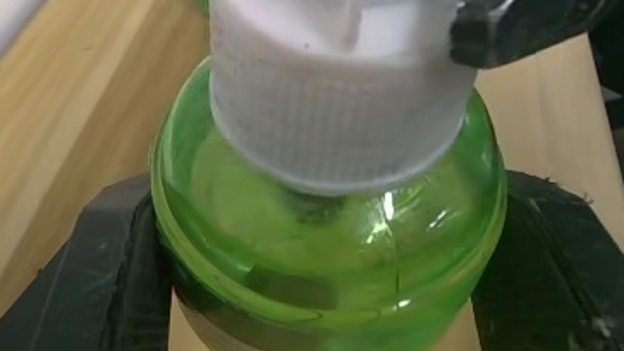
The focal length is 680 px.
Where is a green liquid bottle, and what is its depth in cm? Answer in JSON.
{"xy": [330, 260], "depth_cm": 6.6}
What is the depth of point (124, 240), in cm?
7.1
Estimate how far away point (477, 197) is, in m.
0.07
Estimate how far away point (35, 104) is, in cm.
29.5
